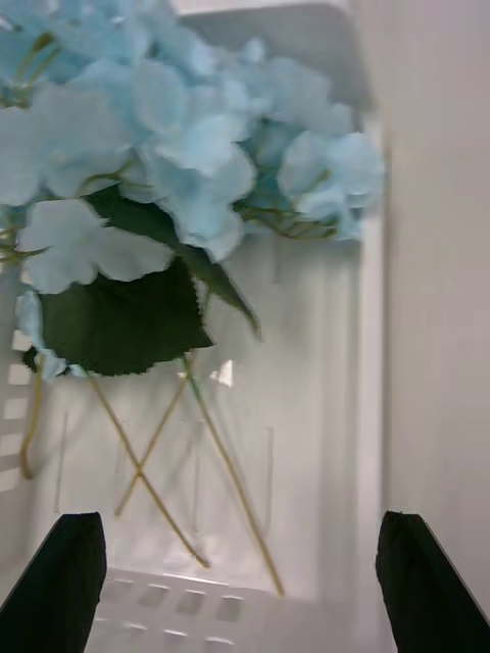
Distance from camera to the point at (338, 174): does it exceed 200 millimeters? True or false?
True.

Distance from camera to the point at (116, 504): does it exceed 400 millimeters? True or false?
False.

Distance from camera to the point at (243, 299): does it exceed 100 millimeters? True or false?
True.

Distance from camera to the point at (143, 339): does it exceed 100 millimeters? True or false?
True.

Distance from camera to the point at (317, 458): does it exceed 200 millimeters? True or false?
True.

